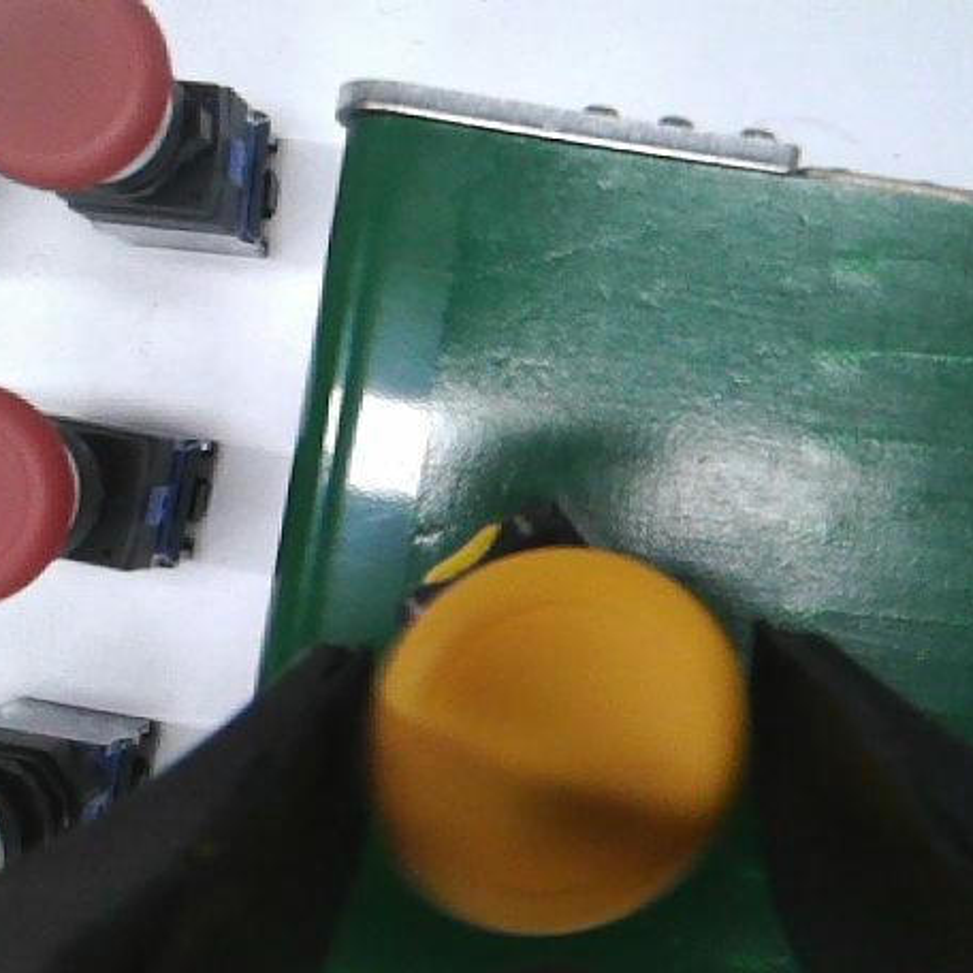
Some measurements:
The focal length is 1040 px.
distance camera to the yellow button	10.3 cm
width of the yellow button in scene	3.7 cm
